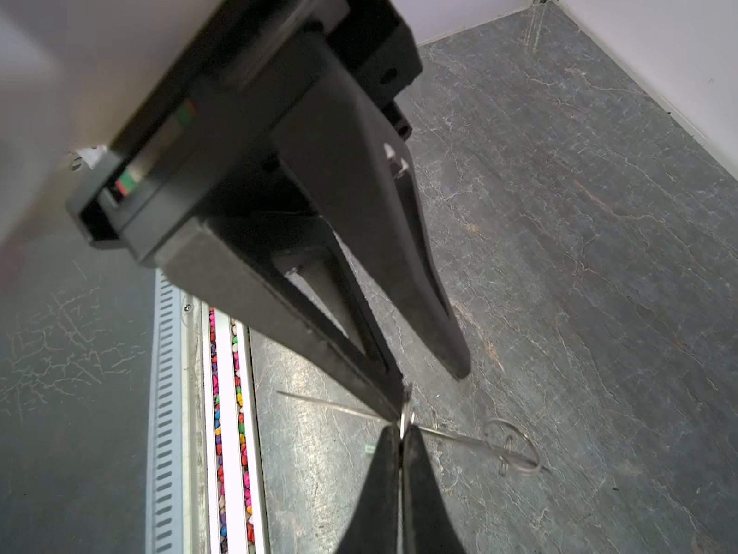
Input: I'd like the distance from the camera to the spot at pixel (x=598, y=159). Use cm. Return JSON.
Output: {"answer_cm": 44}
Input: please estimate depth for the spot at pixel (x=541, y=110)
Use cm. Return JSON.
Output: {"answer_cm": 49}
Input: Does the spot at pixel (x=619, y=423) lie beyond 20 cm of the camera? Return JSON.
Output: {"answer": true}
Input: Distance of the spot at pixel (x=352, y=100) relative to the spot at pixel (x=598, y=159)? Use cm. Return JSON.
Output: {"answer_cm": 53}
